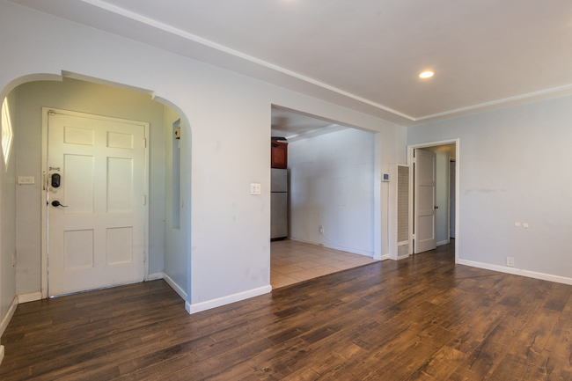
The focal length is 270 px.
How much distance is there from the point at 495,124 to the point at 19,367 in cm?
586

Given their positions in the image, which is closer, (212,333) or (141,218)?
(212,333)

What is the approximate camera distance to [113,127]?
10.7ft

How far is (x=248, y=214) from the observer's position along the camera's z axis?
2.98 meters

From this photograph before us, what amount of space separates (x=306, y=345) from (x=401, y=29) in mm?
2618

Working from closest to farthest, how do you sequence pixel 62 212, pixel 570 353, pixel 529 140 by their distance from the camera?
pixel 570 353 < pixel 62 212 < pixel 529 140

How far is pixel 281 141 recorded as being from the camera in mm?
6809

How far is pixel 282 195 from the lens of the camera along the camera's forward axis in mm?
6820

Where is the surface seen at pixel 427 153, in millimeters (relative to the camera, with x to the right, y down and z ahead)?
(2849, -745, 5496)

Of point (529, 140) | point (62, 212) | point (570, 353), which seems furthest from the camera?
point (529, 140)

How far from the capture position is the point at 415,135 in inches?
201

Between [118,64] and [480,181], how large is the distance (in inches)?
195

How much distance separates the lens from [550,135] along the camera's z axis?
3674 millimetres

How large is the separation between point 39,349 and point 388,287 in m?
3.36

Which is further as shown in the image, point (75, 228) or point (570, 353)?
point (75, 228)

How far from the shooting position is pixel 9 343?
2.04 metres

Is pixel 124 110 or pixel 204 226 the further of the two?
pixel 124 110

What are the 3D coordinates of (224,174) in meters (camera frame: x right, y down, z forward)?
(-0.63, -0.16, 2.81)

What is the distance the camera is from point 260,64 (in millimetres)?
2727

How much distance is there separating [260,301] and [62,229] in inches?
89.5

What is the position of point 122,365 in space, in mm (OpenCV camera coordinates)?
(-1090, 1170, 1820)

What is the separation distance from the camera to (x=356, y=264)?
4.47 m

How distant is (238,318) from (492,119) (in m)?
4.56
